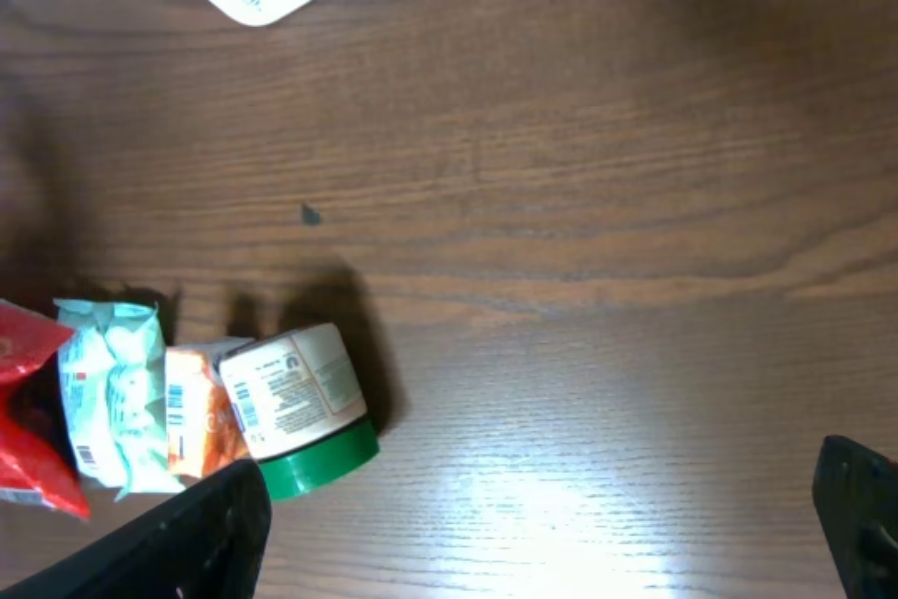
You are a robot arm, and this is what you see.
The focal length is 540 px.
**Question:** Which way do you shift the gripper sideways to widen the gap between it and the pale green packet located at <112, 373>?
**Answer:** right

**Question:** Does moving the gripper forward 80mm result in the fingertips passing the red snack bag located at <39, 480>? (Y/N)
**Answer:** N

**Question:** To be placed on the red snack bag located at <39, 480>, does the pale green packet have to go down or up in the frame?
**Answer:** down

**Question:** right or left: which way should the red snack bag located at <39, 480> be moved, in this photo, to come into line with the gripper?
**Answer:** right

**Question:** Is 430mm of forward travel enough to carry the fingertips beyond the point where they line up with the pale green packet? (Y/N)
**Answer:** Y

